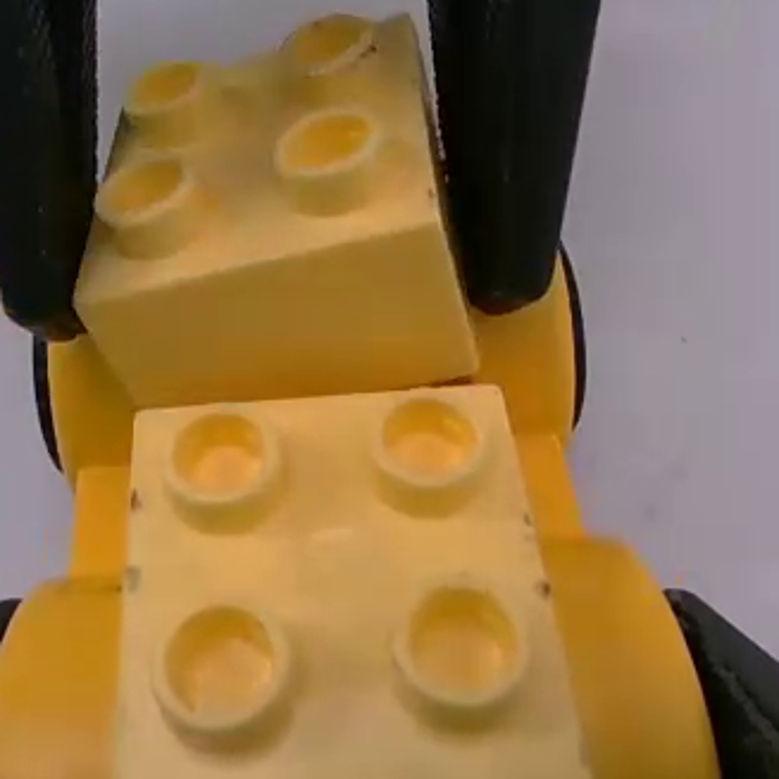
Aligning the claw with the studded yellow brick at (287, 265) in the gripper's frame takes 0.2 inches left and 1.5 inches up.
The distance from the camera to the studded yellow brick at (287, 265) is 3.4 inches.
